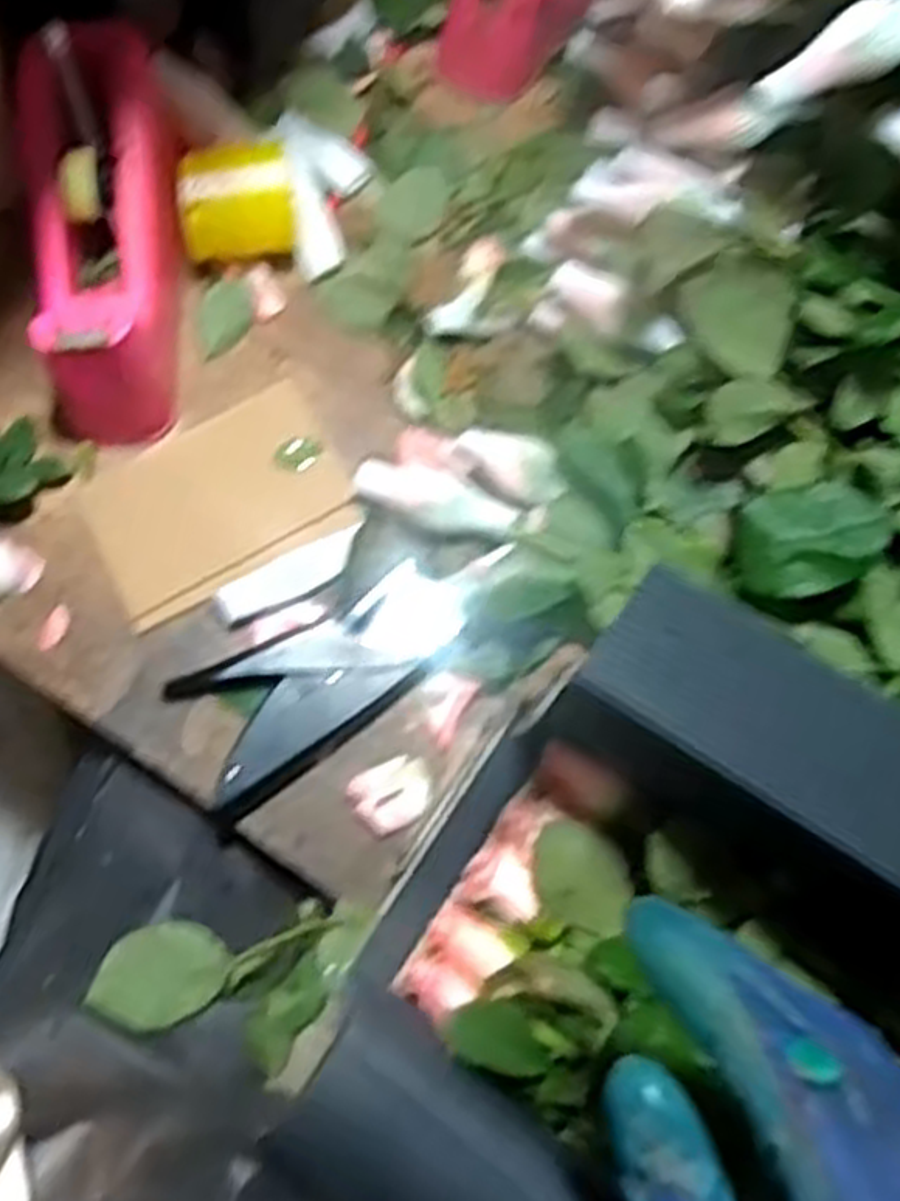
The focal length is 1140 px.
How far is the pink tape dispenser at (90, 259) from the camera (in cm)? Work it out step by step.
Edges: (90, 21), (116, 448)
True size ≈ 22.8 cm
Size in pixels = √((116 − 90)² + (448 − 21)²) = 428 px
Distance from the camera = focal length × true size ÷ size in pixels = 1140 × 22.8 ÷ 428 = 60.7 cm
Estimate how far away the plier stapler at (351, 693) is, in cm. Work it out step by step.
Edges: (212, 813), (504, 552)
True size ≈ 19.6 cm
Size in pixels = √((504 − 212)² + (813 − 552)²) = 392 px
Distance from the camera = focal length × true size ÷ size in pixels = 1140 × 19.6 ÷ 392 = 57.0 cm
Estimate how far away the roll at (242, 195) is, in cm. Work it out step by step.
Edges: (235, 143), (235, 265)
True size ≈ 6.8 cm
Size in pixels = 265 − 143 = 122 px
Distance from the camera = focal length × true size ÷ size in pixels = 1140 × 6.8 ÷ 122 = 63.5 cm
